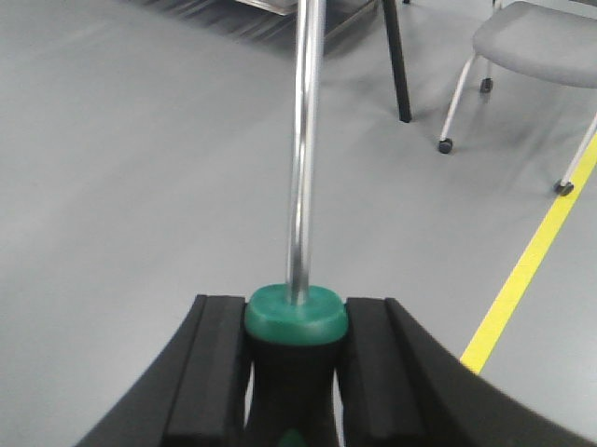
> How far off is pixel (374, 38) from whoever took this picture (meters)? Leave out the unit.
2.46
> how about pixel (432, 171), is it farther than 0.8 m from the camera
yep
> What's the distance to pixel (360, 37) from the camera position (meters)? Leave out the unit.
2.48
